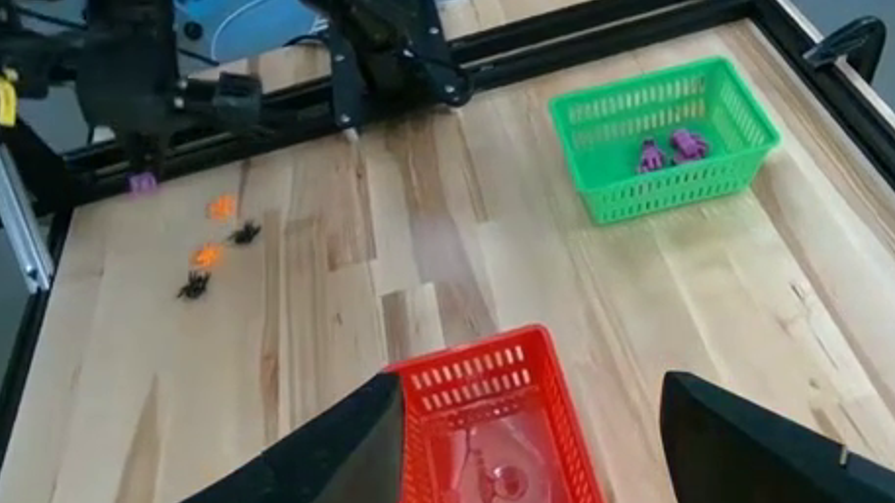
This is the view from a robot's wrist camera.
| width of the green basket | 160 mm |
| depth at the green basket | 542 mm |
